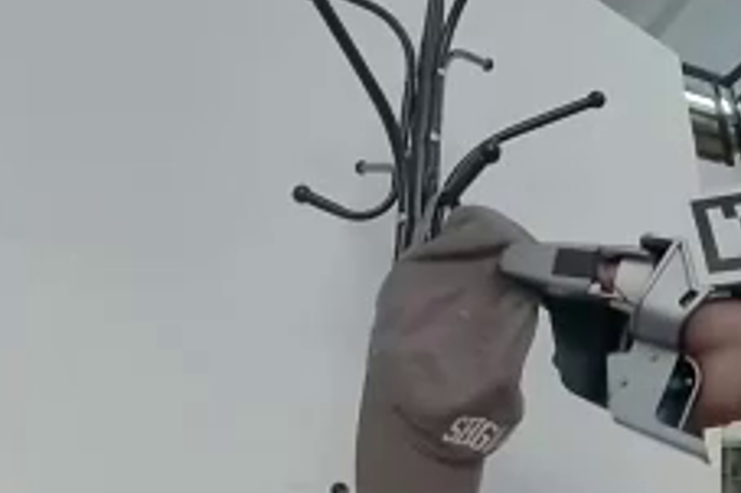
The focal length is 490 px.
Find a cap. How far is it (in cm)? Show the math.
Position in the image: (452, 334)
Opposite edges: (369, 348), (520, 372)
Apparent size = sqrt((520 - 369)**2 + (372 - 348)**2) = 153 px
Real size ~ 11.7 cm
Distance = focal length * real size / apparent size = 490 * 11.7 / 153 = 37.5 cm
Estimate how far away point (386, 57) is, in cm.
95.4
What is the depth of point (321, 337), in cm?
75.6
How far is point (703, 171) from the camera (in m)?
2.872
